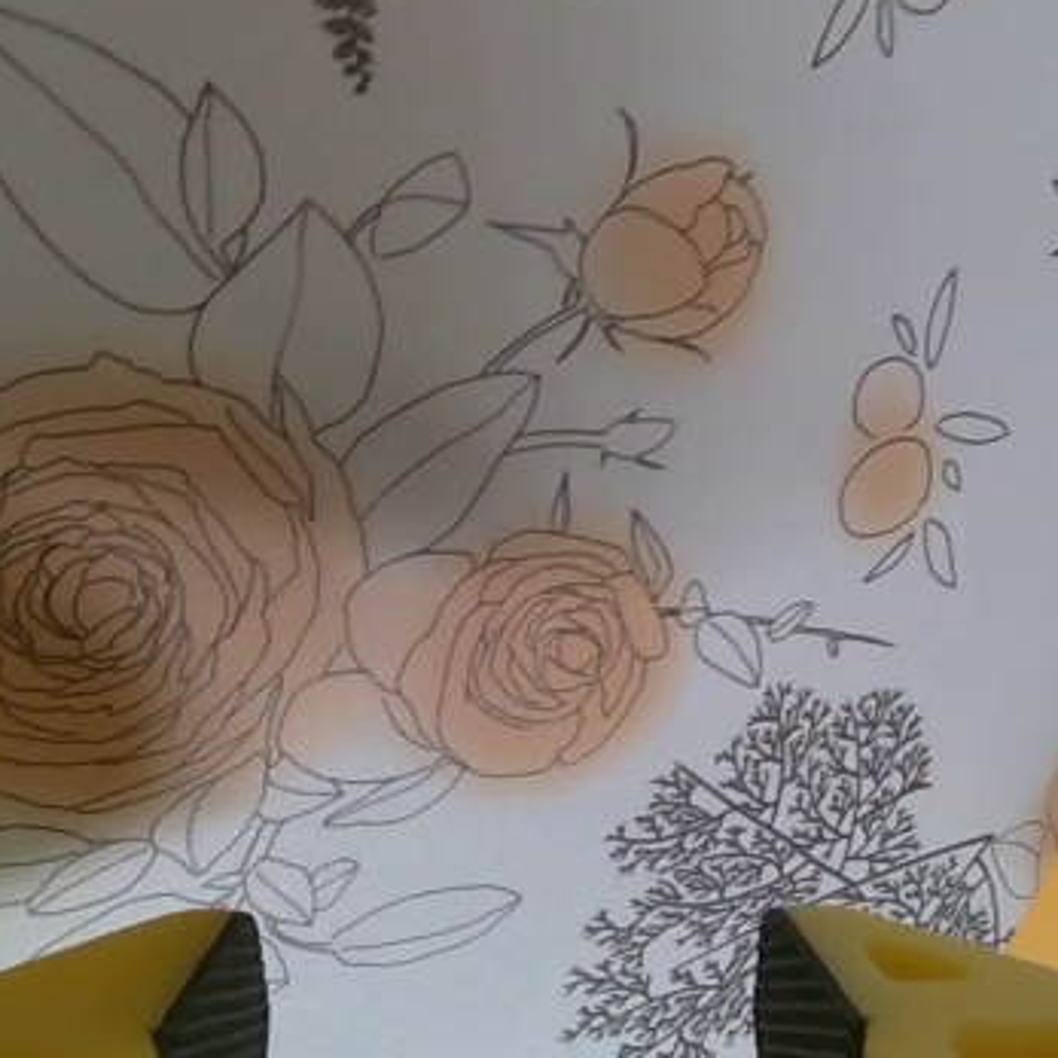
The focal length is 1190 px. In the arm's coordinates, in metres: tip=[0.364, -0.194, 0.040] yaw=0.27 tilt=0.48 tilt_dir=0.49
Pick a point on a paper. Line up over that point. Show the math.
Paper: pixel (474, 385)
Spot straight below the gripper: (395, 805)
Gap right in the image ≈ 0.009 m
Gap up in the image ≈ 0.040 m
Image right, in the arm's axes = (cos(yaw), sin(yaw)) = (cos(0.27), sin(0.27)) = (0.964, 0.267)
Image up, in the arm's axes = (-sin(yaw), cos(yaw)) = (-0.267, 0.964)
Move = gap right × image right + gap up × image up = 0.009 × (0.964, 0.267) + 0.040 × (-0.267, 0.964) = (-0.002, 0.041) m
Goal = tip + move = (0.364, -0.194) + (-0.002, 0.041) = (0.362, -0.153) m
Distance to move = √((-0.002)² + 0.041²) = 0.041 m
Lined up before moving (within 0.02 m)? 0.041 ≥ 0.02, so no
